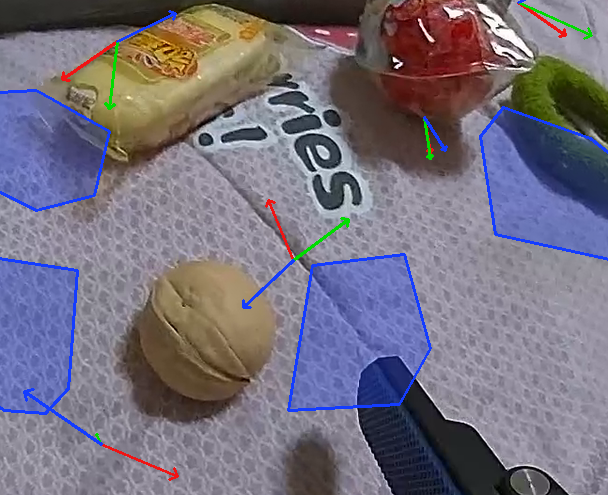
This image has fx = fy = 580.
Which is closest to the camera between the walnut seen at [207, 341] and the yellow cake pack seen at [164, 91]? the walnut
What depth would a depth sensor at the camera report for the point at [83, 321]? about 14.4 cm
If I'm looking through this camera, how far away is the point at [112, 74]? about 17.1 cm
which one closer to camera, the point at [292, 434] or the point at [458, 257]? the point at [292, 434]
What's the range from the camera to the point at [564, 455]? about 15.1 cm
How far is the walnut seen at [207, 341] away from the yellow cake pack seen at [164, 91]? about 8.5 cm
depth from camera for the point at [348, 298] about 16.6 cm
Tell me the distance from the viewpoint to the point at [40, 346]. about 13.6 cm
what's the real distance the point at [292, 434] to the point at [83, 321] about 6.2 cm
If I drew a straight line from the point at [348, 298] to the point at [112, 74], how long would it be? about 10.0 cm
